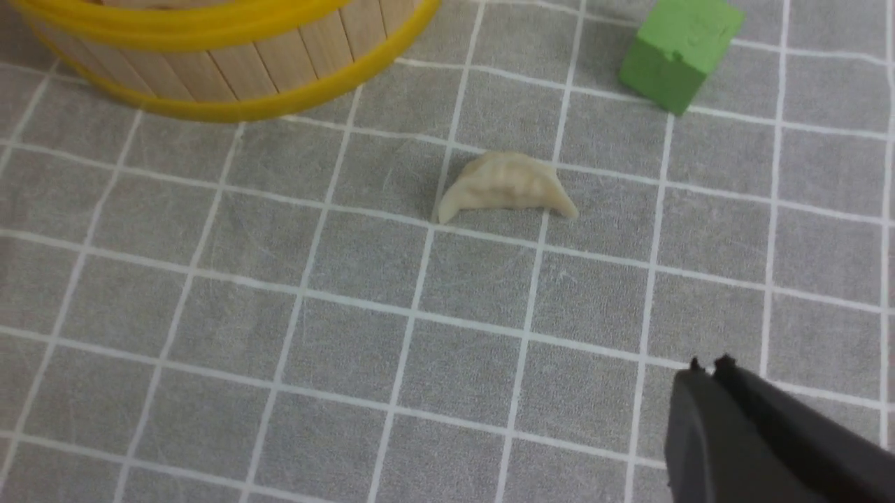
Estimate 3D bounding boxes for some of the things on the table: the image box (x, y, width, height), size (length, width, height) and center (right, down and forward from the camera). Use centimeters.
beige crescent-shaped object: [438, 151, 141, 73], [5.8, 2.4, 2.5], [2.5, -2.6, 26.9] cm

